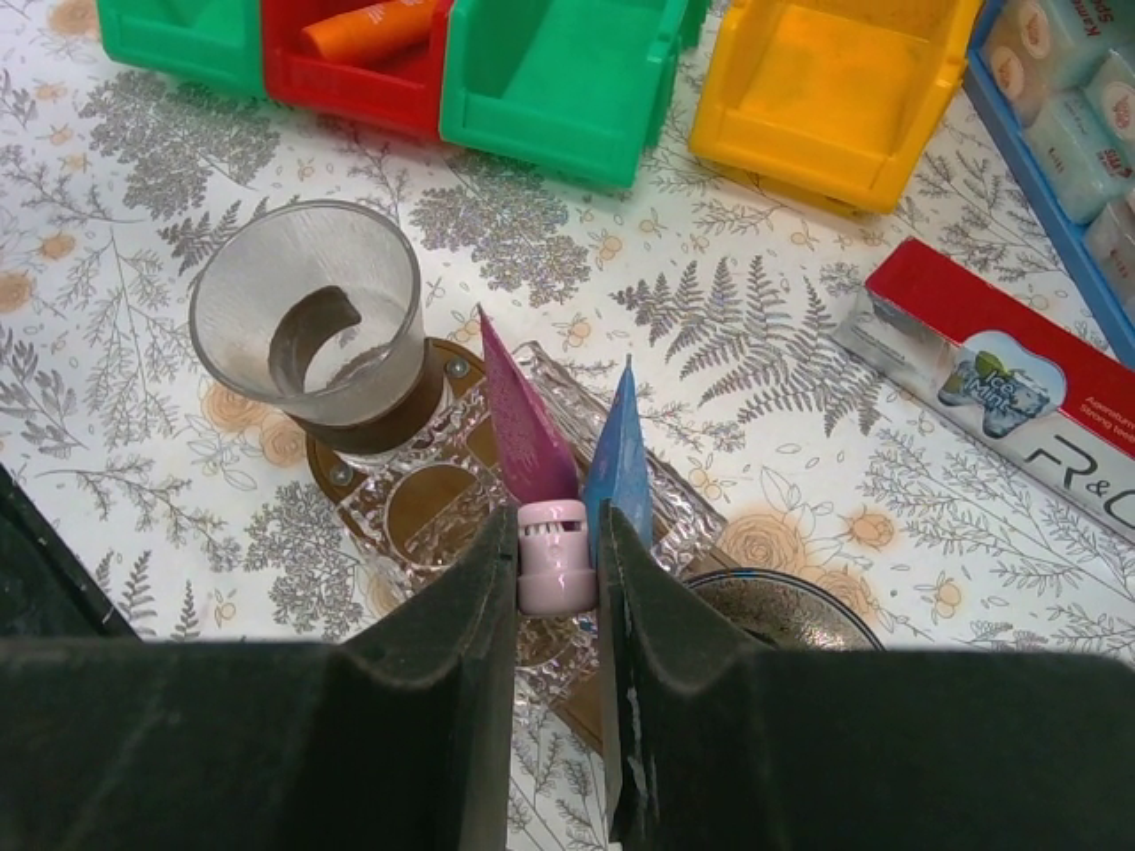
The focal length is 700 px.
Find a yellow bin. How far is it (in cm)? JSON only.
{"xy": [825, 96], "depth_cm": 43.9}
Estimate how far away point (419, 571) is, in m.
0.24
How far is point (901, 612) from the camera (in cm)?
32.4
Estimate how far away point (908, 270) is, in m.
0.34
